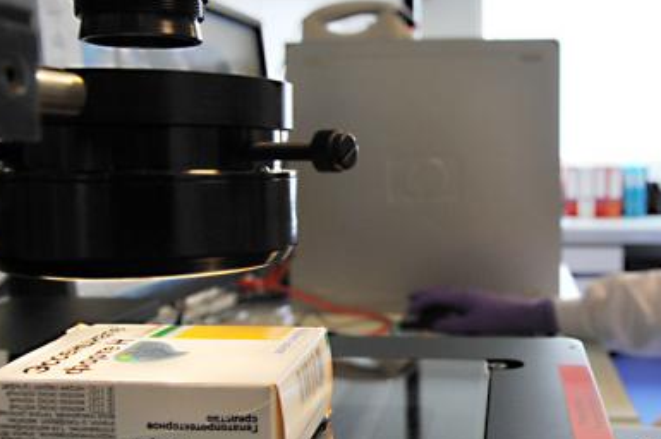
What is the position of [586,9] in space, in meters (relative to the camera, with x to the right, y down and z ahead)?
(1.47, -1.22, 4.67)

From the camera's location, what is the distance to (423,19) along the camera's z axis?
4929 millimetres

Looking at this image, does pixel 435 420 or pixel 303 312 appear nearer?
pixel 435 420

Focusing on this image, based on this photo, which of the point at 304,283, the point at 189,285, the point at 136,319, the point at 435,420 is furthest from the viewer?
the point at 304,283

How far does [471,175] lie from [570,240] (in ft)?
7.55

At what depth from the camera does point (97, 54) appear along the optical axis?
0.81 metres

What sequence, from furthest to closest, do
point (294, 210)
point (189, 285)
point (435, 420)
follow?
point (189, 285) > point (435, 420) > point (294, 210)

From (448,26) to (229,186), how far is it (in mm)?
4798

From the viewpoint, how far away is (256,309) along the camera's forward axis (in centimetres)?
117

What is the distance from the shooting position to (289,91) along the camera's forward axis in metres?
0.38

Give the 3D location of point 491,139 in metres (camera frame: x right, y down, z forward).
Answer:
(0.24, -0.12, 1.22)

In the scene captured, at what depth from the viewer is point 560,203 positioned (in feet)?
3.97

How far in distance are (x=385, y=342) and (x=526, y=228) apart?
2.06 feet

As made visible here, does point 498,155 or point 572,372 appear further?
point 498,155

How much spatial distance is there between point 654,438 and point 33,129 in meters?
0.38

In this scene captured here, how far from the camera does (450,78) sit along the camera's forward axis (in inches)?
48.2

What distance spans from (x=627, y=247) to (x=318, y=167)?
3.28 meters

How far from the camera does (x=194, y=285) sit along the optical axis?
1.10 meters

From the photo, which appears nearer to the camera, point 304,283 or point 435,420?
point 435,420

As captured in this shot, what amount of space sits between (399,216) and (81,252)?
0.97 metres

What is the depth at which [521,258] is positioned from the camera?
1.25m

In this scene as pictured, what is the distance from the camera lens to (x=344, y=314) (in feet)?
3.93

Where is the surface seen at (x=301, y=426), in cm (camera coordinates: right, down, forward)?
(-1, 11, 44)
